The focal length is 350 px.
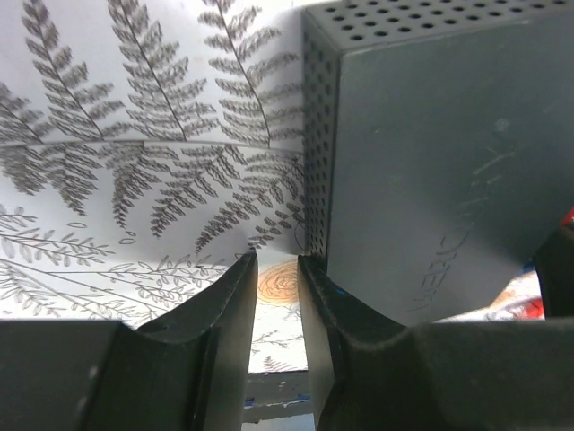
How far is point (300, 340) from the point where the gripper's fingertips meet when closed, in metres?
0.10

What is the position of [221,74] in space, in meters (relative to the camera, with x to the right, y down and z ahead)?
(-0.015, -0.036, 0.087)

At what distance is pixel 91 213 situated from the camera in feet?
0.36

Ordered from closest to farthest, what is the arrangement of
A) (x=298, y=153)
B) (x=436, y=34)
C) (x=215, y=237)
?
(x=436, y=34), (x=298, y=153), (x=215, y=237)

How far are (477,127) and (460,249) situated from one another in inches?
2.35

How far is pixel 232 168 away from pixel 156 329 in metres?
0.06

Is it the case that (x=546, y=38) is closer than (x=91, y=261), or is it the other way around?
(x=546, y=38)

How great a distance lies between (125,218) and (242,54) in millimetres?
65

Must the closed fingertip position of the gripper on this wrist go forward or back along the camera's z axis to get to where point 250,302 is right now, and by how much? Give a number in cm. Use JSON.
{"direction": "back", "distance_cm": 2.6}

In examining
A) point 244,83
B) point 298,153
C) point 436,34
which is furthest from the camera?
point 298,153

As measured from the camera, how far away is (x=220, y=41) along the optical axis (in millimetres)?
81

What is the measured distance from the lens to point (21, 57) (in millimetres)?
74

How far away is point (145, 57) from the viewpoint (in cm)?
8.0

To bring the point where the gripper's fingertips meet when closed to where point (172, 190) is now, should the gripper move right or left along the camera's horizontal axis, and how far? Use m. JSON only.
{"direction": "left", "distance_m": 0.033}

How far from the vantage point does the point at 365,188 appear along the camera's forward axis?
9.8 cm

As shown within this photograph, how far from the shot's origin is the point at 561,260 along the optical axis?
6.11 inches

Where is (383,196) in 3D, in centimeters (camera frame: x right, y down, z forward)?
(3.0, -0.7, 10.1)

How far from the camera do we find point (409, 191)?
102mm

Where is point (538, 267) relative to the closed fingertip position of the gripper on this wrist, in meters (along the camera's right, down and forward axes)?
(0.126, 0.005, 0.018)

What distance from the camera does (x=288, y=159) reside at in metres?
0.11

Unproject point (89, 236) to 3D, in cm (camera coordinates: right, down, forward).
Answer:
(-6.4, 0.6, 11.7)

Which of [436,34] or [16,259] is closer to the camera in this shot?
[436,34]

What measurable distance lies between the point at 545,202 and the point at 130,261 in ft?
0.50

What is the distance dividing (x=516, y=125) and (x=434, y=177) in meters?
0.02

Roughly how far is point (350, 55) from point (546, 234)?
12.9 centimetres

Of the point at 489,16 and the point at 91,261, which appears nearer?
the point at 489,16

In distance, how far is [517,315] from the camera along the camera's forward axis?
12.31 inches
